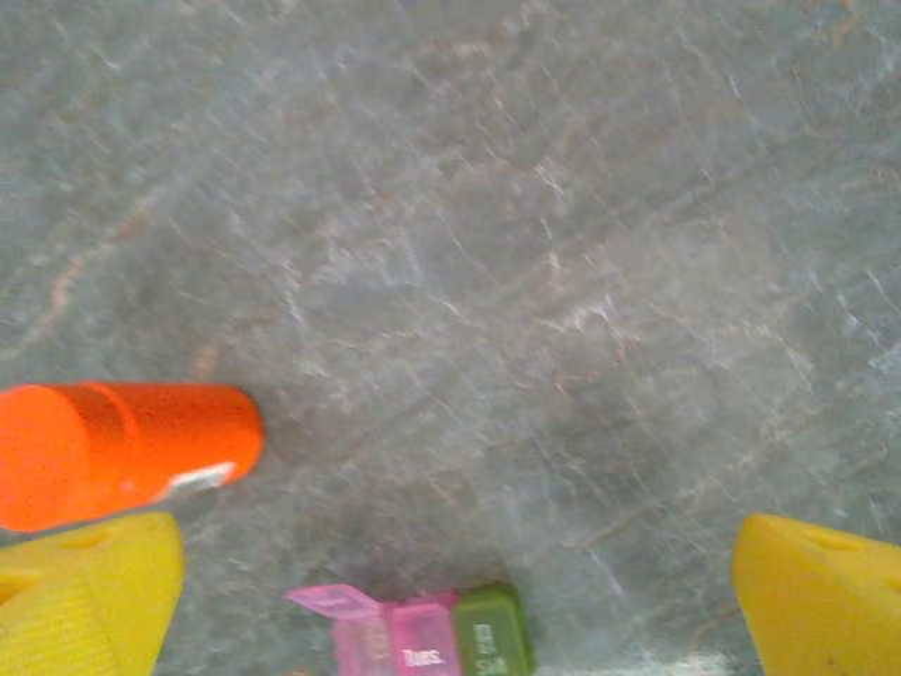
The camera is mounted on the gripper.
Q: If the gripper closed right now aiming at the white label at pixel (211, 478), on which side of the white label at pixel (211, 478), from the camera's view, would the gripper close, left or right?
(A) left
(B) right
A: (B)
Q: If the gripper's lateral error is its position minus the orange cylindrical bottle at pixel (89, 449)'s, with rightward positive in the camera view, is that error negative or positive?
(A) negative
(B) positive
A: (B)
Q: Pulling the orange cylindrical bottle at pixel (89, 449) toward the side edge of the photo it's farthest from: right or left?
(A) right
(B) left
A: (A)
